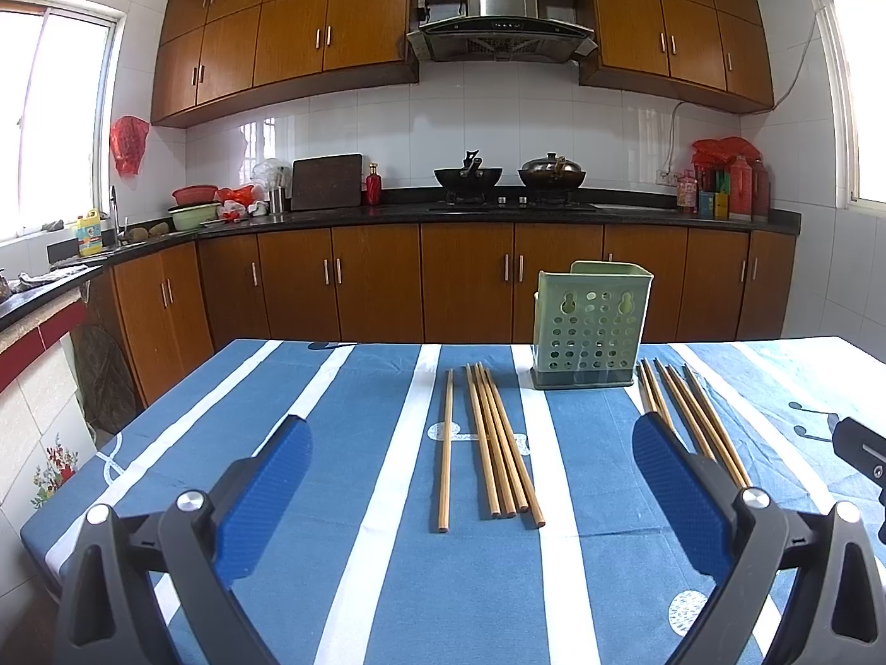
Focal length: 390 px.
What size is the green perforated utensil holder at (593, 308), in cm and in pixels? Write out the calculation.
Real span ≈ 15.8 cm
Edge pixels: (589, 387), (595, 261)
Span in the image = sqrt((595 - 589)^2 + (387 - 261)^2) = 126 px
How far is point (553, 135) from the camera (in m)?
1.957
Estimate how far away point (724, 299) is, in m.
1.623
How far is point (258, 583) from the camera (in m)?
0.184
